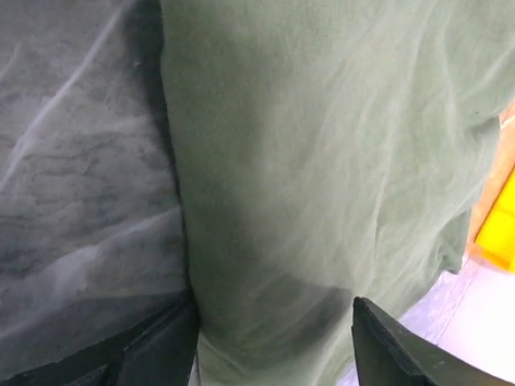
Along the approach direction, how far is the green cloth at x=335, y=111 past the fingertips in millimetres?
About 32mm, forward only.
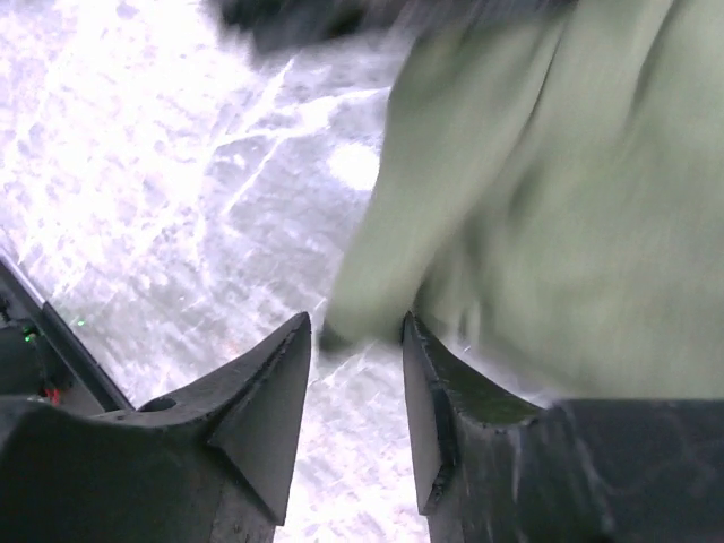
Along the approach direction, how far is the green cloth at x=546, y=209 past the fingertips in millimetres?
About 36mm, forward only.
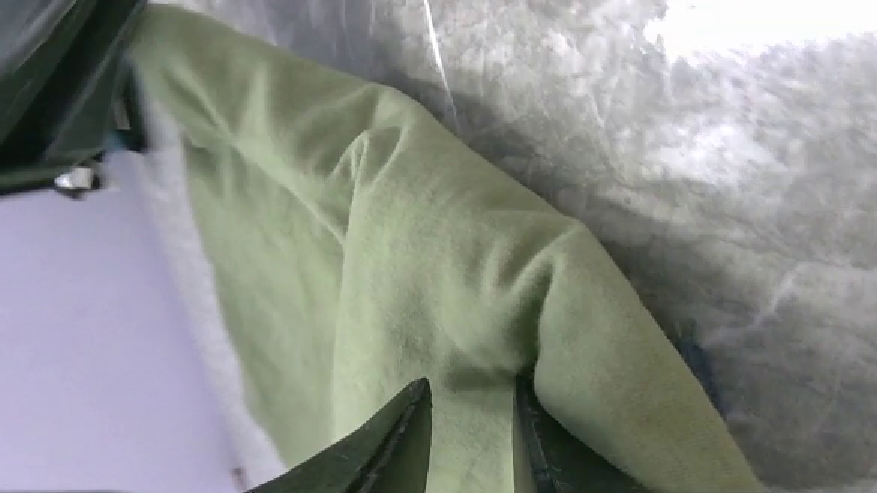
Along the approach direction, how far is the green cloth at x=381, y=261 past the fingertips in millimetres?
About 32mm, forward only.
